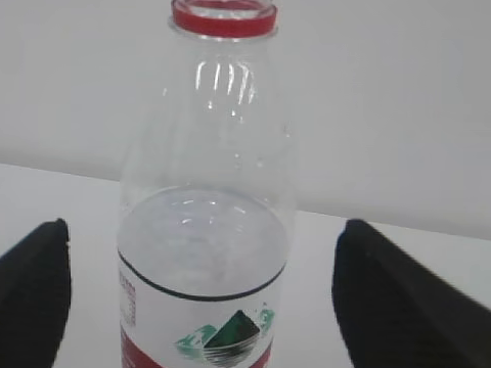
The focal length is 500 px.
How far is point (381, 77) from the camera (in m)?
0.383
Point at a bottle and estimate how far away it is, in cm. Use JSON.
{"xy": [207, 246], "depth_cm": 16.0}
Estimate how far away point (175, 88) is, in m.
0.420
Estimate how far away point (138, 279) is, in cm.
17.2
